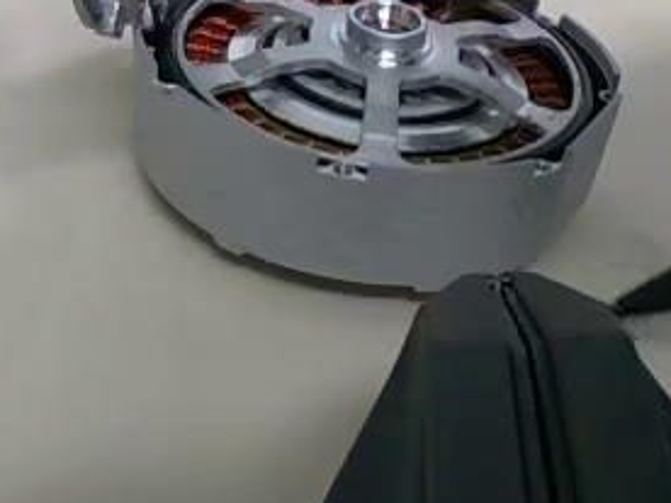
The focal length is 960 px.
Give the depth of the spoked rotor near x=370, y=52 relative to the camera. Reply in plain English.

From the lens, the spoked rotor near x=370, y=52 is about 0.176 metres away.

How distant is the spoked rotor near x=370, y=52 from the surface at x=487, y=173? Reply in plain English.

The real-world distance between the surface at x=487, y=173 and the spoked rotor near x=370, y=52 is approximately 0.038 metres.

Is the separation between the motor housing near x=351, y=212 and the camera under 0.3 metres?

yes

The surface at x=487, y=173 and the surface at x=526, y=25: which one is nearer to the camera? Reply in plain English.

Between the surface at x=487, y=173 and the surface at x=526, y=25, the one that comes first in depth is the surface at x=487, y=173.

